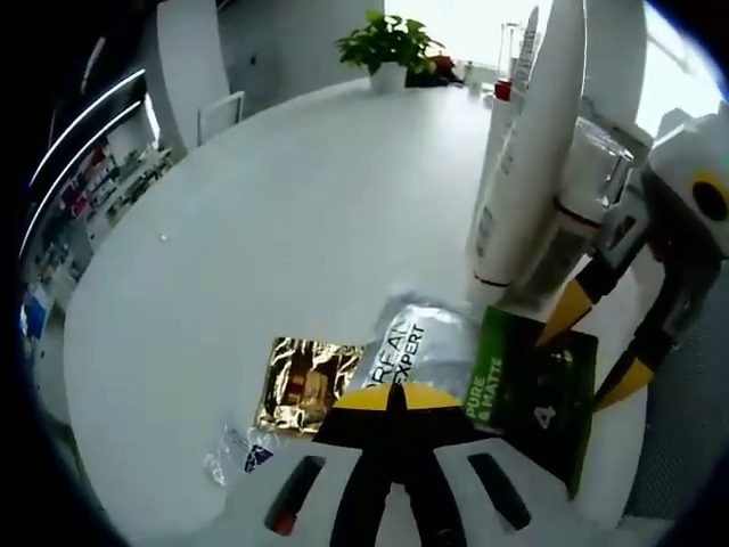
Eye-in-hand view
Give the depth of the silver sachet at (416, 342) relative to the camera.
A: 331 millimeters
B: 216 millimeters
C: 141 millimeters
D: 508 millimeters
C
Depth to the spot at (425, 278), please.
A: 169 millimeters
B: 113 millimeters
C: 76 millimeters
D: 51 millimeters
A
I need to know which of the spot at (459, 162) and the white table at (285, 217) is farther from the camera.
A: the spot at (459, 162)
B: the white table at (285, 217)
A
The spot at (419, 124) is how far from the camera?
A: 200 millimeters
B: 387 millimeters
B
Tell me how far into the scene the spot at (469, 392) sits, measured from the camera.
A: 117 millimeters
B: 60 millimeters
A
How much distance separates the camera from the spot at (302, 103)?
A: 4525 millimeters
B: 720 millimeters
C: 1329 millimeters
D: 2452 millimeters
B
